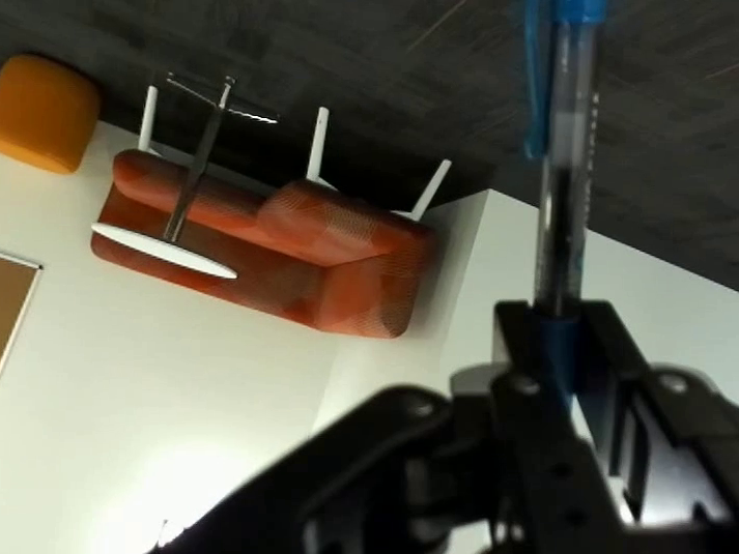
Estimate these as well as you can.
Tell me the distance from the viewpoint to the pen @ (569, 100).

About 14.4 cm.

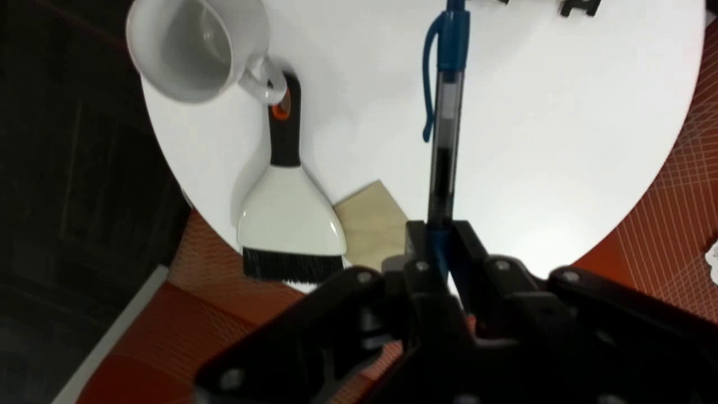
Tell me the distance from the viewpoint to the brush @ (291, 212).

About 52.5 cm.

